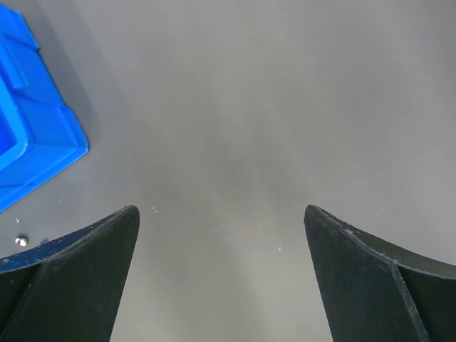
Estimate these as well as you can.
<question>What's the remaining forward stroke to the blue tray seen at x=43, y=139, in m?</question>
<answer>About 0.106m along the axis.</answer>
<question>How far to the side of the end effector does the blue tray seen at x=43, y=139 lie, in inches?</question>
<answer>Just about 6.5in left.</answer>
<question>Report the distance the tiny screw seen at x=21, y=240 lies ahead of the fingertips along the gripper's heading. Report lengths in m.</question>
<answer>0.071m or so.</answer>
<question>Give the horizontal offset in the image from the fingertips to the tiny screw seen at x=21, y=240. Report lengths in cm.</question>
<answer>That's 24.2cm left.</answer>
